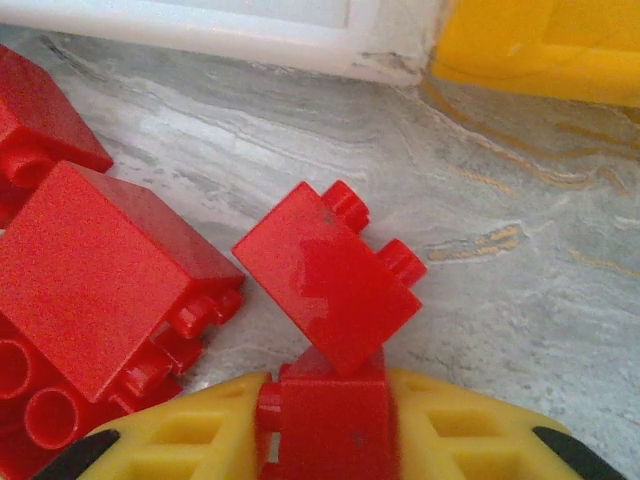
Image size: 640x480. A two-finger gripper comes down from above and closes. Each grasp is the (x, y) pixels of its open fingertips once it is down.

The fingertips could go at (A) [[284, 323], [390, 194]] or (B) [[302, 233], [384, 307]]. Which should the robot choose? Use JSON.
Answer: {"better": "A", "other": "too_narrow"}

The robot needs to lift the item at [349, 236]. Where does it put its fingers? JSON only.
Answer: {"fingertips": [[270, 197], [419, 347]]}

